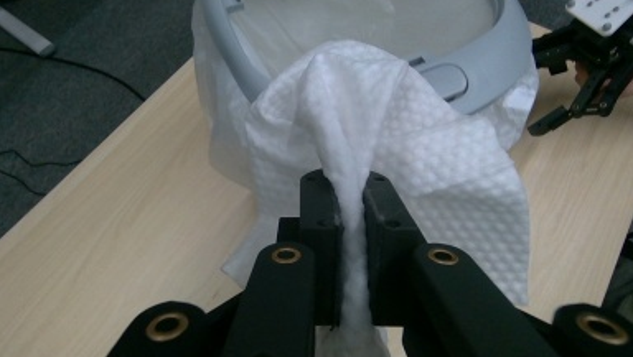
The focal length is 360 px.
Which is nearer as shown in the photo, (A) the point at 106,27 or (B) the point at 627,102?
(B) the point at 627,102

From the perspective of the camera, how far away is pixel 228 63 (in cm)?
21.1

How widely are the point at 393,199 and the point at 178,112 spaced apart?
459 mm

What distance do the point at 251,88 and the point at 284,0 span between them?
4.76 inches

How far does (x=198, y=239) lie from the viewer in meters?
0.414

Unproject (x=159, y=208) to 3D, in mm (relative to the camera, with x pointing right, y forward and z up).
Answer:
(-191, 431, -36)

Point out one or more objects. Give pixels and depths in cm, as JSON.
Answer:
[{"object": "paper towel", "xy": [389, 150], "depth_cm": 11.9}]

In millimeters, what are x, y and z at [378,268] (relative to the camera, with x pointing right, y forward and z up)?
(14, 80, -20)

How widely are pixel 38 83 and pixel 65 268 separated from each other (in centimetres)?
134.1

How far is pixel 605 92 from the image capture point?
1.209 ft

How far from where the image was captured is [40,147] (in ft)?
4.106

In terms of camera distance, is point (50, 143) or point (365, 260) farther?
point (50, 143)

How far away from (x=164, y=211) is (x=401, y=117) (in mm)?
378

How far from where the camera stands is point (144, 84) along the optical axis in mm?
1352

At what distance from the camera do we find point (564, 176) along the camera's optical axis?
0.439 meters

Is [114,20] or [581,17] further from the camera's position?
[114,20]

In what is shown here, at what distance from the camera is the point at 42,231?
42.2 centimetres

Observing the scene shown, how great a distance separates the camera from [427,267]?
0.068 m
